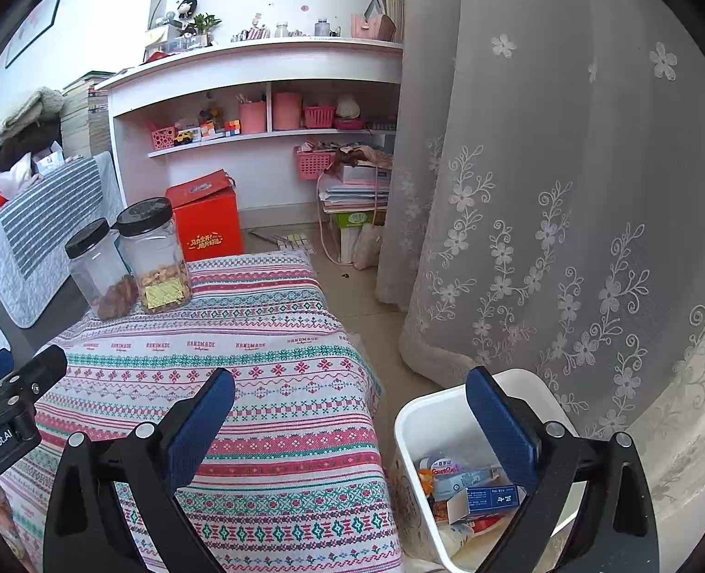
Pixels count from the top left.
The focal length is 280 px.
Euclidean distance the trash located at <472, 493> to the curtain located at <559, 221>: 378 mm.
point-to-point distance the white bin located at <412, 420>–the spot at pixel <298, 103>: 1013 mm.
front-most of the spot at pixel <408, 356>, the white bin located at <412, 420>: The white bin located at <412, 420>.
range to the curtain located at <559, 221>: 289 mm.
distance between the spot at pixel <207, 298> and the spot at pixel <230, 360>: 141 mm.
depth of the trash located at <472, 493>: 283 mm.
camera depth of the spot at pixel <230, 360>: 333 mm.
